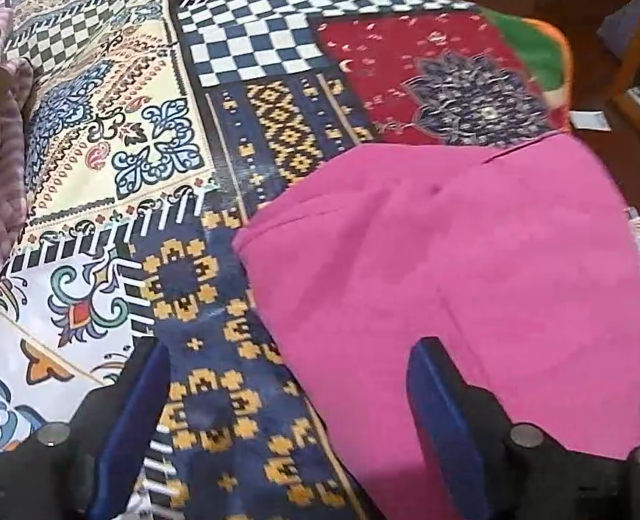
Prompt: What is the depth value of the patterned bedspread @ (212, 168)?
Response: About 228 millimeters.

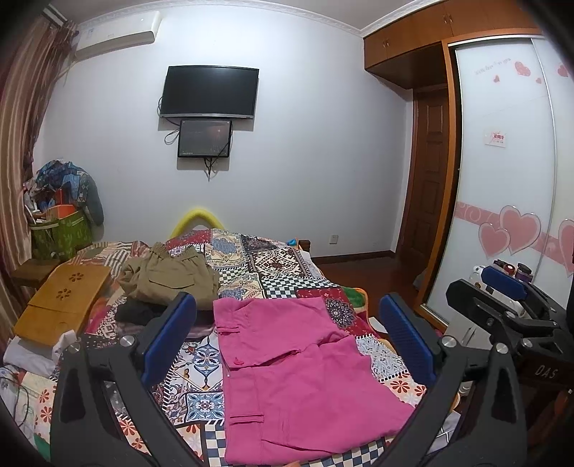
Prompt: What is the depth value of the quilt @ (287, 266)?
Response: About 836 millimeters.

